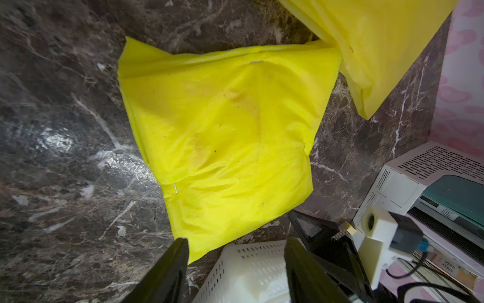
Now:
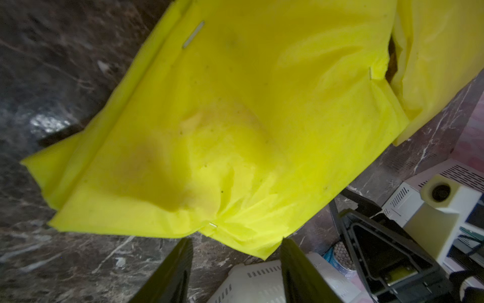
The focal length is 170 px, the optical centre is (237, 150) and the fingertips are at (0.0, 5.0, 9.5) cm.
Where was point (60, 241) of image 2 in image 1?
[73, 206]
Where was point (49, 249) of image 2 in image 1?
[65, 212]
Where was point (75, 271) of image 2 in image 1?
[85, 236]
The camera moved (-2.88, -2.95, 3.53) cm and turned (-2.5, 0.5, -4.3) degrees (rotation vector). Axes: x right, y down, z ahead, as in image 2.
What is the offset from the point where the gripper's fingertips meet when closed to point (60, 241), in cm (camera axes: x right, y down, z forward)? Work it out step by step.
Same point in image 1: (73, 206)
Lens distortion: small
Without the rotation = (73, 206) rotated by (2.5, -0.5, 4.3) degrees = (69, 186)
Shift in y = 186 - 241 = -55 px
Pixels from centre = 186 - 150 = 36 px
Depth = (focal length * move down - pixels from centre * move ahead) / shift = (170 * (-2.95) - 36 * 3.53) / (-55) = (-501.5 - 127.08) / (-55) = -628.58 / (-55) = 11.4 cm
Right of the camera: about -12.0 cm
Down from the camera: about 5.8 cm
Offset = (right, down, depth) - fingertips = (-12.0, 5.8, 11.4) - (0.0, 5.0, 9.5) = (-12.0, 0.8, 1.9) cm
Between the fingers? no
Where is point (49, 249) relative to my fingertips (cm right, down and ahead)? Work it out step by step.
Same point in image 1: (65, 212)
Lens distortion: small
Without the rotation = (65, 212) rotated by (2.5, -0.5, 4.3) degrees = (60, 191)
Shift in y = 191 - 249 = -58 px
Pixels from centre = 191 - 150 = 41 px
Depth = (focal length * move down - pixels from centre * move ahead) / shift = (170 * (-2.95) - 41 * 3.53) / (-58) = (-501.5 - 144.73) / (-58) = -646.23 / (-58) = 11.1 cm
Right of the camera: about -12.4 cm
Down from the camera: about 6.0 cm
Offset = (right, down, depth) - fingertips = (-12.4, 6.0, 11.1) - (0.0, 5.0, 9.5) = (-12.4, 1.0, 1.6) cm
Between the fingers? no
